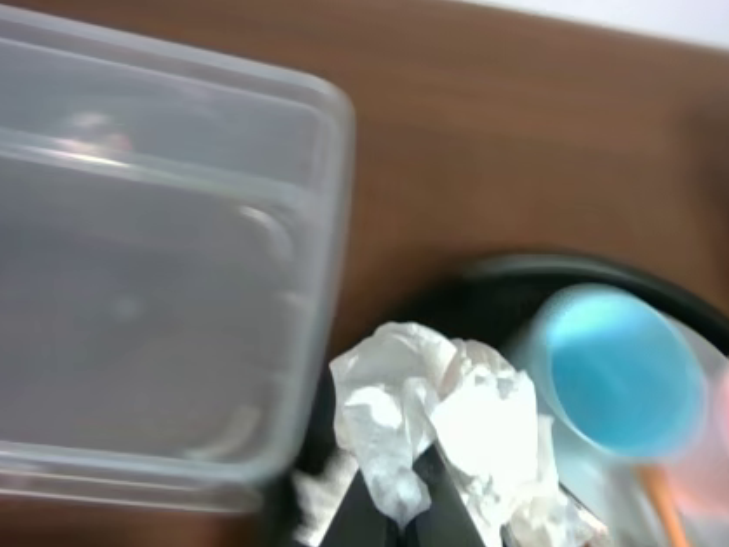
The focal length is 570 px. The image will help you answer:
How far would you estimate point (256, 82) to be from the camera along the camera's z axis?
0.908 ft

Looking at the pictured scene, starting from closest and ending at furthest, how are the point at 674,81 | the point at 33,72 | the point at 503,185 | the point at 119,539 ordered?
the point at 119,539, the point at 33,72, the point at 503,185, the point at 674,81

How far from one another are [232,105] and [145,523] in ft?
0.674

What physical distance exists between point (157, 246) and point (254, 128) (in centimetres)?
9.2

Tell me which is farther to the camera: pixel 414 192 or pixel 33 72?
pixel 414 192

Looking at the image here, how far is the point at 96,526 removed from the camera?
0.882ft

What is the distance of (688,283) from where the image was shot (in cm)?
38.9

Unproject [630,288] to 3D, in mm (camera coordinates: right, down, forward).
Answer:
(173, 10, 355)

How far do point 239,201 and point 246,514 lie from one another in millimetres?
179

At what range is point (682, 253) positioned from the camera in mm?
400

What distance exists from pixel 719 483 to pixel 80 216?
14.24 inches

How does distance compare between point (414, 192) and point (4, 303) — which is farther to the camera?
point (414, 192)

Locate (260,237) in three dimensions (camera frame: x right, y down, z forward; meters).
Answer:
(-0.062, -0.022, 0.346)

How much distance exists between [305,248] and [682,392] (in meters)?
0.217

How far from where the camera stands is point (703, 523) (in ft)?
0.992

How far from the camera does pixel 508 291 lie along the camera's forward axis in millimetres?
351

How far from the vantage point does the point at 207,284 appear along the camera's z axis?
1.078ft

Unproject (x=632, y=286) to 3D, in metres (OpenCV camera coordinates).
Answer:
(0.174, 0.008, 0.354)

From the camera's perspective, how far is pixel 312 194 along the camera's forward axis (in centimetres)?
35.1

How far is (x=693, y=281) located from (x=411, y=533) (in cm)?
40.1

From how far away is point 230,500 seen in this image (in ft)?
0.917

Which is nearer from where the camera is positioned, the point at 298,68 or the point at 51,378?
the point at 51,378

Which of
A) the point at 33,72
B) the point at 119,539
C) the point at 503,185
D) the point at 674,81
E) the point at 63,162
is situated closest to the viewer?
the point at 119,539
